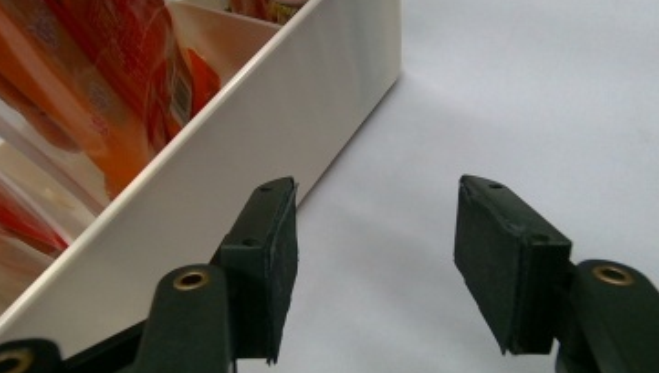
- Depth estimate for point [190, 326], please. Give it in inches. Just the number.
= 2.2
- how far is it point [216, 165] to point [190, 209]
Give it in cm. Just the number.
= 1.7
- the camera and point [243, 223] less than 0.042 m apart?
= no
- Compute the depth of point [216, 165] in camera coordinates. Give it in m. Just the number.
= 0.134
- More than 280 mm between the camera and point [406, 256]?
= no
